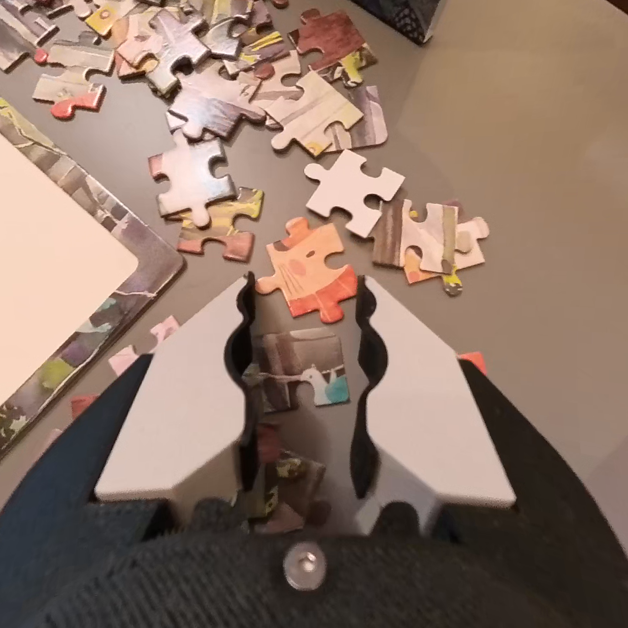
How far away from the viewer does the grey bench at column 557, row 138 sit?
Approximately 17.2 centimetres.
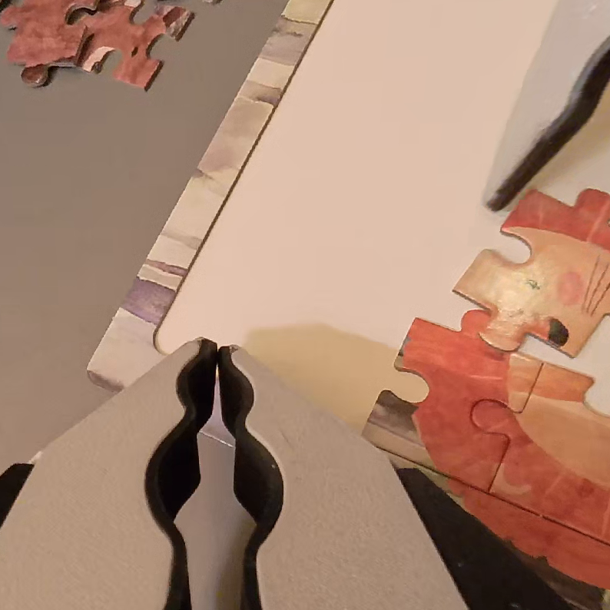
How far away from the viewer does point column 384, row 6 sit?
Approximately 20.7 centimetres.
